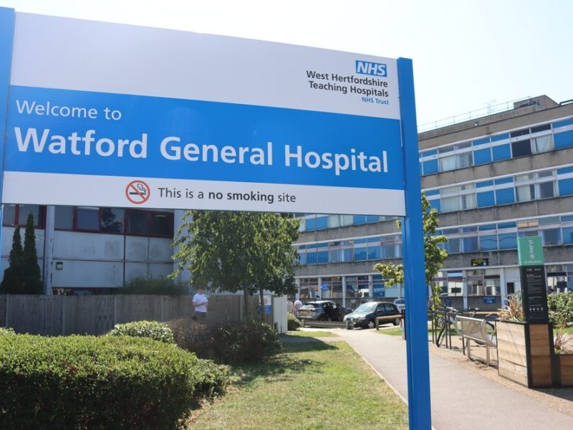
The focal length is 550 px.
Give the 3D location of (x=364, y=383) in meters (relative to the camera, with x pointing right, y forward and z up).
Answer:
(1.40, 9.92, -3.02)

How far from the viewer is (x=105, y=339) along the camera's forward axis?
7338 millimetres

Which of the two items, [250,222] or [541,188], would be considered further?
[541,188]

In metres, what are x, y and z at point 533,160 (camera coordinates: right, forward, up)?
(18.70, 41.79, 4.10)

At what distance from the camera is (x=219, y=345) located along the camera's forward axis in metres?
12.3

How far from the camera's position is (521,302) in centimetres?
1207

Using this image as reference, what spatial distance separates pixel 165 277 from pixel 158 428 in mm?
15657

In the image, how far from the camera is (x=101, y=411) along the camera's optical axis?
17.6 feet

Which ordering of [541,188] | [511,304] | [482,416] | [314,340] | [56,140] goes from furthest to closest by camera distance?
[541,188], [314,340], [511,304], [482,416], [56,140]

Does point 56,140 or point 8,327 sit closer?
point 56,140

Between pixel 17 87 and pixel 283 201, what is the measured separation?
2093mm

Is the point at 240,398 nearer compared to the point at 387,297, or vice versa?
the point at 240,398

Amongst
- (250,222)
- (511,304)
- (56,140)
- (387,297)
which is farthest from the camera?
(387,297)

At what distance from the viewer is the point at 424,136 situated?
49768 mm

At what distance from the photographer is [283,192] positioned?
14.0ft

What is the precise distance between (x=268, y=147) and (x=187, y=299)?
15.5 m

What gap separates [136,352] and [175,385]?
64 centimetres

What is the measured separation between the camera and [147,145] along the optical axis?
4090 mm

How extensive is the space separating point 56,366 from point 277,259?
11.3 metres

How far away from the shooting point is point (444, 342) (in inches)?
685

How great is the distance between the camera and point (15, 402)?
210 inches

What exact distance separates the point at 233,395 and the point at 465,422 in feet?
11.9

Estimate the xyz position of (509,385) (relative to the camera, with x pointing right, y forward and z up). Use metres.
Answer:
(3.88, 9.60, -2.96)
